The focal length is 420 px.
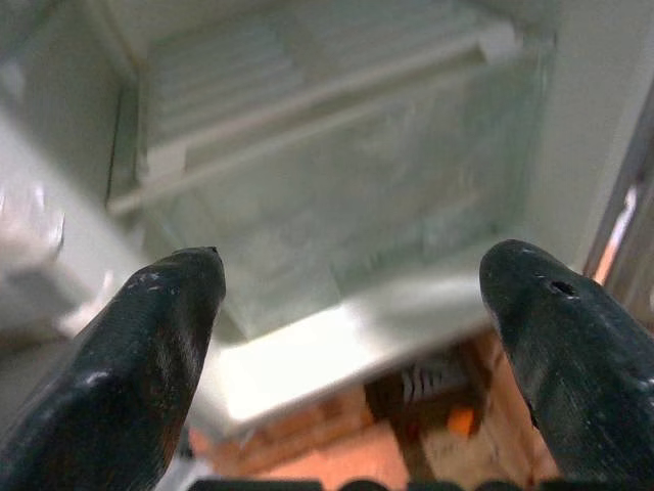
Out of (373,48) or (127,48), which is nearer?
(373,48)

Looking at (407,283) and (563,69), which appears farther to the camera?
(407,283)

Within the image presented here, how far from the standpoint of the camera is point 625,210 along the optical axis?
355 millimetres

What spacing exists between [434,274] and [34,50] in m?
0.422

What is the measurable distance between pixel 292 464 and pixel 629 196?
19.78 inches

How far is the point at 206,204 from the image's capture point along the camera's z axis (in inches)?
13.28

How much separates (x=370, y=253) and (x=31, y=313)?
0.306m

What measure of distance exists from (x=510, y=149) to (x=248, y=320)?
32.5cm

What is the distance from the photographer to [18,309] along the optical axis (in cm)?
23.2

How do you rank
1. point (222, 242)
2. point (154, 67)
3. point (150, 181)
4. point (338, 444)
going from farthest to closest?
point (338, 444)
point (154, 67)
point (222, 242)
point (150, 181)

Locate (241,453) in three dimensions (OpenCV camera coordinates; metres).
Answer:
(-0.105, 0.248, 0.495)

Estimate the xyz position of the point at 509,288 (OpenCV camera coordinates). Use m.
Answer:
(0.039, 0.009, 0.088)

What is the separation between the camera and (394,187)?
400 mm

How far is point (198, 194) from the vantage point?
328 mm

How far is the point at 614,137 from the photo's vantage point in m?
0.326

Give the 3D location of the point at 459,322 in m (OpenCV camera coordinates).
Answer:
(0.139, 0.081, 0.439)

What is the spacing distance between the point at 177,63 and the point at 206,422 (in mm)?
364

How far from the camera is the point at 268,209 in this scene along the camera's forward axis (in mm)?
366

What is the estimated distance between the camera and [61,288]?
0.797 ft

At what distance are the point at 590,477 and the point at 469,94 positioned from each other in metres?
0.340

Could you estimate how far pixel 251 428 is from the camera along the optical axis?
16.83 inches

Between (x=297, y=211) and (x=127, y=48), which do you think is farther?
(x=127, y=48)

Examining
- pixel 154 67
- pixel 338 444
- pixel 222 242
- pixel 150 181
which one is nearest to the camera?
pixel 150 181
